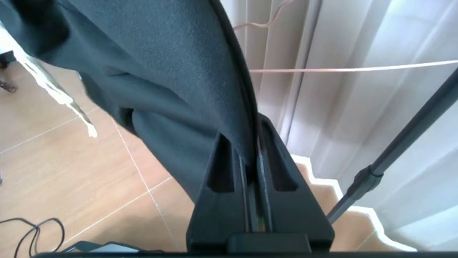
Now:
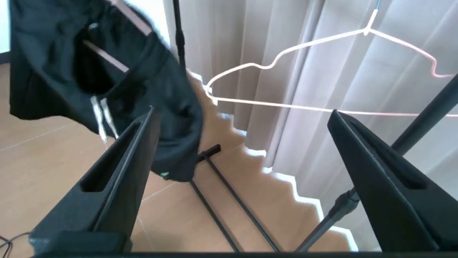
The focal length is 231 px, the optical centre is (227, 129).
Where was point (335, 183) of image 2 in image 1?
[353, 161]
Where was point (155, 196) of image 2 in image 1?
[170, 180]
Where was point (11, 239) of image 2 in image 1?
[38, 225]
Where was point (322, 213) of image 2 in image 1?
[340, 193]
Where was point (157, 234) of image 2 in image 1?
[173, 218]
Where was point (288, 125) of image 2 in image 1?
[302, 101]
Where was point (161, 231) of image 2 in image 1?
[177, 215]
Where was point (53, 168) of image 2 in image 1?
[70, 157]
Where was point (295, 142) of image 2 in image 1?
[311, 120]
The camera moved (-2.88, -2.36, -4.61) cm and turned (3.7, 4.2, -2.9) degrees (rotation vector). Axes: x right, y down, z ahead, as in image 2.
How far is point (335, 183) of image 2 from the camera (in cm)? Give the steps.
Match in image 1: (353, 161)
Lens distortion: small
Corrected for the turn = (353, 161) rotated by (-3.7, -4.2, 2.9) degrees = (331, 181)
Shift in x = 331 − 335 = -4 px, too small to triangulate
Depth by eye ≈ 115.4 cm
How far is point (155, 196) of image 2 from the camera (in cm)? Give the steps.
Match in image 1: (170, 180)
Lens distortion: small
Corrected for the turn = (170, 180) rotated by (-3.7, -4.2, 2.9) degrees = (148, 194)
Shift in x = 148 − 155 = -7 px, too small to triangulate
Depth by eye ≈ 134.2 cm
